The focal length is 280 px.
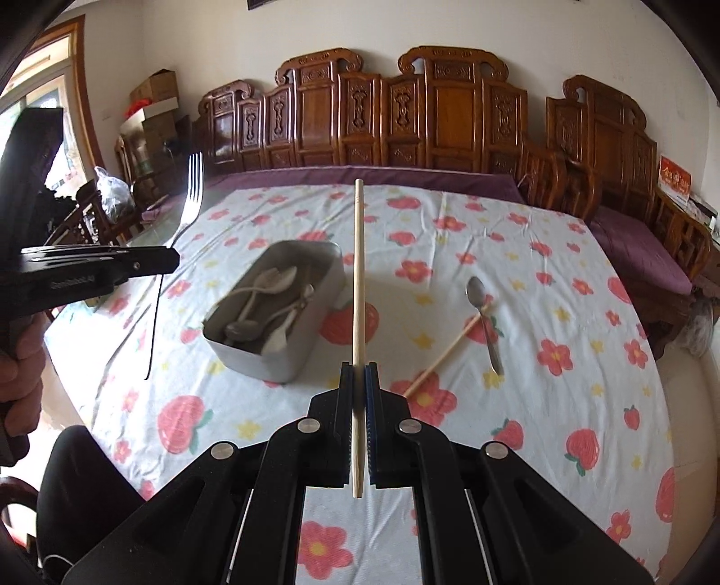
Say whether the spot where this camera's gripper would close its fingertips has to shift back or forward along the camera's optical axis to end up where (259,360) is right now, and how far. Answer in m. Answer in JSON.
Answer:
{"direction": "forward", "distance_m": 0.134}

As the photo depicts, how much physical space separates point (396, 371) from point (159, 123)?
2.208m

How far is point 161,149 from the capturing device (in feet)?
4.457

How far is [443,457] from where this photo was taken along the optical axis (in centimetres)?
6.5

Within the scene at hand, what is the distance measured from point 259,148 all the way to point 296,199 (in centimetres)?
106.2

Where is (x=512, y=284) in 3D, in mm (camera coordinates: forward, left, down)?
(382, -238, -29)

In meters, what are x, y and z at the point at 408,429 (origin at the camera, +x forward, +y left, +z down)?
(0.077, -0.015, 0.038)

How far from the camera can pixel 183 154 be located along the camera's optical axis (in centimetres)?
147.6

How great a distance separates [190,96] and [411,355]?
2.291m

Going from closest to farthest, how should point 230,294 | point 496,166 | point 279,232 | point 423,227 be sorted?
1. point 230,294
2. point 423,227
3. point 279,232
4. point 496,166

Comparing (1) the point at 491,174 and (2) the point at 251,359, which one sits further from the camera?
(1) the point at 491,174

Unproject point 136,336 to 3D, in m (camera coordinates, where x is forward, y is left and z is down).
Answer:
(0.366, 0.387, 0.058)

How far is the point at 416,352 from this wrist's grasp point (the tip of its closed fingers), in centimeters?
19.5

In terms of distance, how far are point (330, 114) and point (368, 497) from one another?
4.991ft

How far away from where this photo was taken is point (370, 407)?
0.297 feet

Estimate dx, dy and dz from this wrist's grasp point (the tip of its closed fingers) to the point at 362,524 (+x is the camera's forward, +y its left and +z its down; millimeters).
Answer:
(53, -3, 151)

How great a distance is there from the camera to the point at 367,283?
41.1 cm

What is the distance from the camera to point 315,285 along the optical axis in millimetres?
409

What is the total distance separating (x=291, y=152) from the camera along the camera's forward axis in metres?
1.362

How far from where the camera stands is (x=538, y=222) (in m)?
0.523

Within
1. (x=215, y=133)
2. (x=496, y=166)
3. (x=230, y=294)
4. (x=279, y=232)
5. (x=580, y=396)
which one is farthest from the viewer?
(x=215, y=133)

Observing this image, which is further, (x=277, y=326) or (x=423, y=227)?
(x=423, y=227)

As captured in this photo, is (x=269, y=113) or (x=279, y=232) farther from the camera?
(x=269, y=113)

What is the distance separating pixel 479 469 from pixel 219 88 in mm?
2110

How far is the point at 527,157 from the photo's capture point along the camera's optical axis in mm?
886

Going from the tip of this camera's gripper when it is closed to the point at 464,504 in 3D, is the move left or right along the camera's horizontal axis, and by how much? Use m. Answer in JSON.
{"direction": "right", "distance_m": 0.023}

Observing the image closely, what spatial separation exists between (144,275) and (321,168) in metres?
1.310
